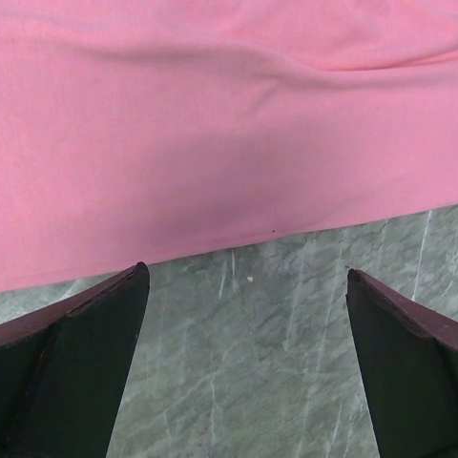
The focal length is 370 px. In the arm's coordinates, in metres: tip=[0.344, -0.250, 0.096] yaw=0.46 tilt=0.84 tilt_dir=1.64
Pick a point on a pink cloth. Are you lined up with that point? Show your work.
Pink cloth: at (149, 131)
Going straight down, the gripper lands at: (199, 245)
Offset right in the image ≈ -0.028 m
Offset up in the image ≈ 0.065 m
Image right, in the arm's axes = (cos(yaw), sin(yaw)) = (cos(0.46), sin(0.46)) = (0.896, 0.444)
Image up, in the arm's axes = (-sin(yaw), cos(yaw)) = (-0.444, 0.896)
Move = offset right · image right + offset up · image up = -0.028 · (0.896, 0.444) + 0.065 · (-0.444, 0.896) = (-0.054, 0.046) m
Goal = tip + move = (0.344, -0.250) + (-0.054, 0.046) = (0.290, -0.204) m
Length of the move = √((-0.054)² + 0.046²) = 0.071 m
Lined up (within 0.02 m)? 0.071 ≥ 0.02, so no
